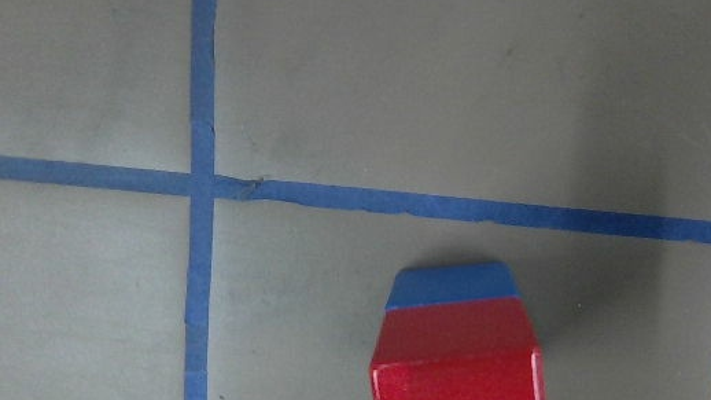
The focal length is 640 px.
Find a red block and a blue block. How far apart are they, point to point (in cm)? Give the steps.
Red block: at (456, 370), depth ≈ 18.1 cm
Blue block: at (419, 287), depth ≈ 24.8 cm
Difference across the image ≈ 2.1 cm
Depth difference = 24.8 − 18.1 = 6.7 cm
Straight-line distance = √(difference across the image² + depth difference²) = √(2.1² + 6.7²) = 7.0 cm
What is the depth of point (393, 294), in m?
0.244
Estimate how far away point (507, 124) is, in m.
0.264
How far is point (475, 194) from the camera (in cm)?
26.9
